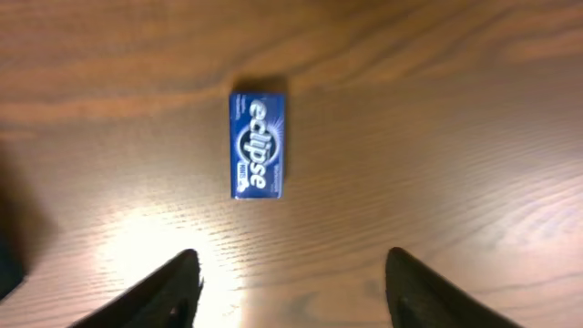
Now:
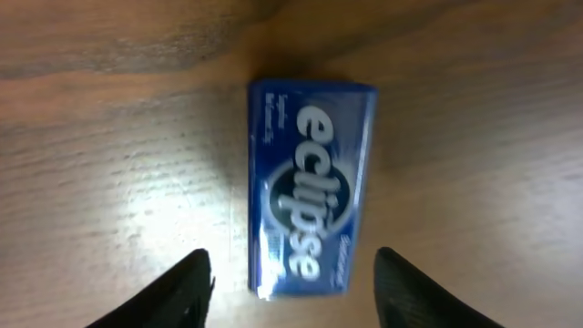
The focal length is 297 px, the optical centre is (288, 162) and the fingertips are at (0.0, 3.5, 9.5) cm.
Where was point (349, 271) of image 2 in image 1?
[280, 184]
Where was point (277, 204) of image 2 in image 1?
[243, 148]
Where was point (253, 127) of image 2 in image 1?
[231, 113]
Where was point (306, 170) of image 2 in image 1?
[255, 131]
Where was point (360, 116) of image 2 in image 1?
[277, 106]
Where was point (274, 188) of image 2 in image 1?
[241, 140]
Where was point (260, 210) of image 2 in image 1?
[235, 151]
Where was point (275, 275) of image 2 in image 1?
[243, 187]
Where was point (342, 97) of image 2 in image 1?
[269, 99]
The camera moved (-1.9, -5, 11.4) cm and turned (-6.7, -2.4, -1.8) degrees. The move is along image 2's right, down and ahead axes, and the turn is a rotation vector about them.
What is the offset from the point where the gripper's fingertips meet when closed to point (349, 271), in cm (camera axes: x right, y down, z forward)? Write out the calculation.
In image 1: (280, 184)
Lens distortion: small
Corrected for the turn = (280, 184) rotated by (6.7, 2.4, 1.8) degrees = (292, 149)
Parallax in y = 149 − 271 = -122 px
Pixels from centre = 149 − 162 = -13 px
Depth = (focal length × move down − pixels from centre × move ahead) / parallax = (297 × (-5) − (-13) × 11.4) / (-122) = (-1485 − (-148.2)) / (-122) = -1336.8 / (-122) = 11.0 cm
Right of the camera = (x − centre x) × depth / focal length = (349 − 288) × 11.0 / 297 = 2.3 cm
Down from the camera = (y − centre y) × depth / focal length = (271 − 162) × 11.0 / 297 = 4.0 cm
Offset = (right, down, depth) − fingertips = (2.3, 4.0, 11.0) − (0.0, 3.5, 9.5) = (2.3, 0.5, 1.5) cm
Would the fingertips close on that exact spot? maybe
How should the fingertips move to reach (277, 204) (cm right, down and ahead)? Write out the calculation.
In image 1: (243, 148)
Lens distortion: small
Corrected for the turn = (243, 148) rotated by (6.7, 2.4, 1.8) degrees = (256, 112)
Parallax in y = 112 − 204 = -92 px
Pixels from centre = 112 − 162 = -50 px
Depth = (focal length × move down − pixels from centre × move ahead) / parallax = (297 × (-5) − (-50) × 11.4) / (-92) = (-1485 − (-570)) / (-92) = -915 / (-92) = 9.9 cm
Right of the camera = (x − centre x) × depth / focal length = (277 − 288) × 9.9 / 297 = -0.4 cm
Down from the camera = (y − centre y) × depth / focal length = (204 − 162) × 9.9 / 297 = 1.4 cm
Offset = (right, down, depth) − fingertips = (-0.4, 1.4, 9.9) − (0.0, 3.5, 9.5) = (-0.4, -2.1, 0.4) cm
Would the fingertips close on that exact spot? maybe
